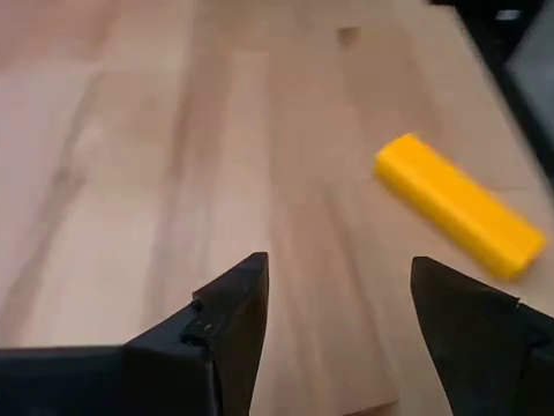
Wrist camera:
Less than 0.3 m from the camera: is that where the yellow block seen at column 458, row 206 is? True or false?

true

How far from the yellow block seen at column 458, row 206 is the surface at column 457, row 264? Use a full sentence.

The distance of the surface at column 457, row 264 from the yellow block seen at column 458, row 206 is about 0.025 m.

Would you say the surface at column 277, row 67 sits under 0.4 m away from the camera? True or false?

true

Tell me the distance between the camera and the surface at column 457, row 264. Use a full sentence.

The surface at column 457, row 264 appears at a camera distance of 0.157 m.

